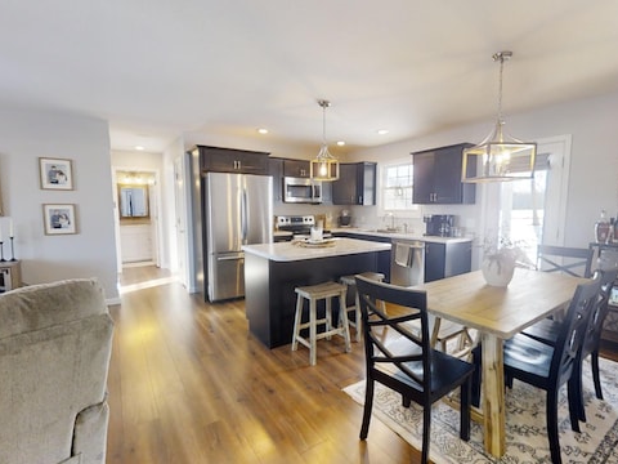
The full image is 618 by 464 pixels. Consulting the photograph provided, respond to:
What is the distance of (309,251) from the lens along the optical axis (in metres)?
2.94

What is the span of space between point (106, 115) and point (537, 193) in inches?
202

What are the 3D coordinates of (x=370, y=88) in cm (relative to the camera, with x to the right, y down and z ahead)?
(57, -132, 293)

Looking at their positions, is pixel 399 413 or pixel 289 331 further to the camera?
pixel 289 331

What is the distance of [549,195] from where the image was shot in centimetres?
346

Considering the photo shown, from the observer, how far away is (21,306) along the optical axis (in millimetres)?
1112

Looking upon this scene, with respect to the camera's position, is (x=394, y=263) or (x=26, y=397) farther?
(x=394, y=263)

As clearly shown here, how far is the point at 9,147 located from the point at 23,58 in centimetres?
185

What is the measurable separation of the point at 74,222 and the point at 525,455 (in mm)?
4942

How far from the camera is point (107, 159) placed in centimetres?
429

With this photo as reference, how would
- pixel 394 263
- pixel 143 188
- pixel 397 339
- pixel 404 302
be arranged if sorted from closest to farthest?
pixel 404 302 < pixel 397 339 < pixel 394 263 < pixel 143 188

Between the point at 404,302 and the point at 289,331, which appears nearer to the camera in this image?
the point at 404,302

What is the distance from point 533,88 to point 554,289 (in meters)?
1.90

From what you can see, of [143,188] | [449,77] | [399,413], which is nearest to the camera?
[399,413]

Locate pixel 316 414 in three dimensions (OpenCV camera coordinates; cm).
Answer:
(5, 119, 210)

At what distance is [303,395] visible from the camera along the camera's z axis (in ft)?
7.60

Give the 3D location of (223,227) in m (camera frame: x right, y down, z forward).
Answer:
(-1.14, -0.06, 4.46)

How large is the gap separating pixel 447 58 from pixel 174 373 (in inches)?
127

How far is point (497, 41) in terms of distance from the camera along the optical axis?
80.4 inches

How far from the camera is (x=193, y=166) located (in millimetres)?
4871

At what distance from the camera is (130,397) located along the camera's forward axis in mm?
2378

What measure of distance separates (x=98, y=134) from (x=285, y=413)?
4.02 m

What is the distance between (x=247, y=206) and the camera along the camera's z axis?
15.1 ft
